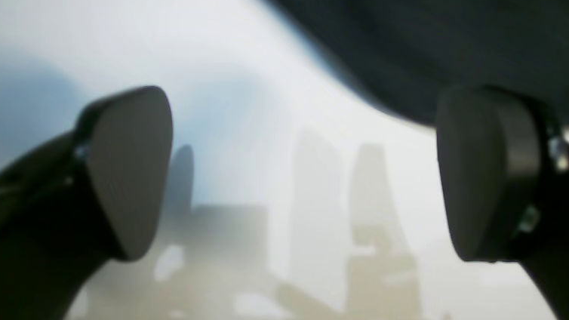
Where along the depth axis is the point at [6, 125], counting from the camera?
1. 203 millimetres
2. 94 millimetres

1

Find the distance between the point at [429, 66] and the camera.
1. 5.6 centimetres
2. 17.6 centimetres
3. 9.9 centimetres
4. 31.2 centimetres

2

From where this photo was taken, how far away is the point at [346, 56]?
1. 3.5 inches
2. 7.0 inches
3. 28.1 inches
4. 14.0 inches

2

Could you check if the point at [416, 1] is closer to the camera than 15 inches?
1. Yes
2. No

1

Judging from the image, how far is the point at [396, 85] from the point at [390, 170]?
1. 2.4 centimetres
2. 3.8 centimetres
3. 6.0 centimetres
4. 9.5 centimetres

2

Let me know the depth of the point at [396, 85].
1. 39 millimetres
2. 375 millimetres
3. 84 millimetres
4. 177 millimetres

4

